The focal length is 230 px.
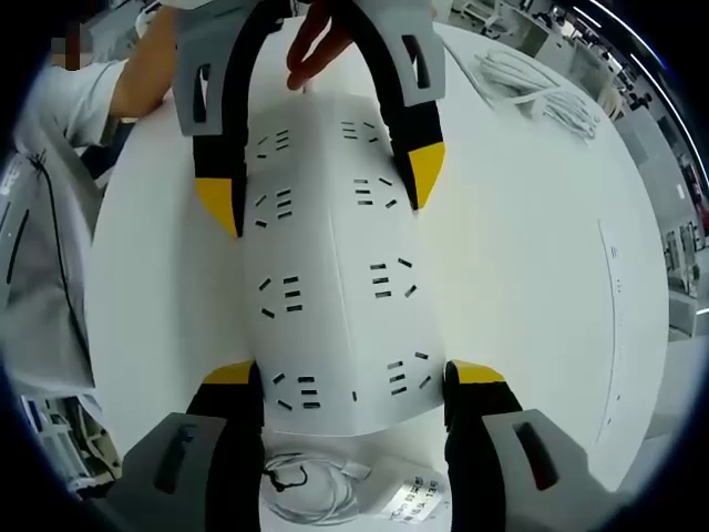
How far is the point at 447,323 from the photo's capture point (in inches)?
5.22

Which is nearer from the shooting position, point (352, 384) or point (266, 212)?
point (352, 384)

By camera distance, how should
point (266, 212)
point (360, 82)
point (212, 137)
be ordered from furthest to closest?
point (360, 82)
point (266, 212)
point (212, 137)

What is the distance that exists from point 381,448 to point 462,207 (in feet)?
0.561

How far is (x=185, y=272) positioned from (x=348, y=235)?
4.67 inches

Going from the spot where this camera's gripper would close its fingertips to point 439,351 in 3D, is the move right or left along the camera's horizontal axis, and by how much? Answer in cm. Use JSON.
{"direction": "right", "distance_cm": 3.2}

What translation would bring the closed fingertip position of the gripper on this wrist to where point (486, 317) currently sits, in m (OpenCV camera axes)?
(0.076, -0.021, 0.006)

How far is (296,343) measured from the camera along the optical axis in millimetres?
99

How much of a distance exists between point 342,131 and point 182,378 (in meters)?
0.195

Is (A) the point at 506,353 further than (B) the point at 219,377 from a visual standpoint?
Yes

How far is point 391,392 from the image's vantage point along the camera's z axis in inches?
3.76

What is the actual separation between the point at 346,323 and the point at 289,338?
2.7cm

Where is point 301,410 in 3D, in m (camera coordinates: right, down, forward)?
(-0.025, 0.068, 0.093)

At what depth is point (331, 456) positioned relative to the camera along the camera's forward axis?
0.111 metres

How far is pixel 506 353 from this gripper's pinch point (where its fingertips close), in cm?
9.5

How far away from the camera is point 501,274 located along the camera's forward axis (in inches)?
5.54

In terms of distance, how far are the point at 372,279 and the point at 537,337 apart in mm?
143

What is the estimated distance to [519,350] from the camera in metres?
0.129

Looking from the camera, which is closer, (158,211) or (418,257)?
(418,257)

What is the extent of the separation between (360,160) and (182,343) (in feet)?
0.540

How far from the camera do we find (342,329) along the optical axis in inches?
3.86

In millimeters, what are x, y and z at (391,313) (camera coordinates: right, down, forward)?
(17, 22, 105)

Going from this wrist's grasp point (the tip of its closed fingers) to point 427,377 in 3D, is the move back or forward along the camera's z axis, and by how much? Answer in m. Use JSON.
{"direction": "back", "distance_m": 0.026}

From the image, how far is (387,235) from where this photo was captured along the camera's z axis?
0.372ft

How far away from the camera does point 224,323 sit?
0.416 ft

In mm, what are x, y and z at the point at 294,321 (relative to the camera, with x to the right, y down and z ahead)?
(-27, 26, 101)

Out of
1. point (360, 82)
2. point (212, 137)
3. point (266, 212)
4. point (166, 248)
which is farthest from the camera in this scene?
point (360, 82)
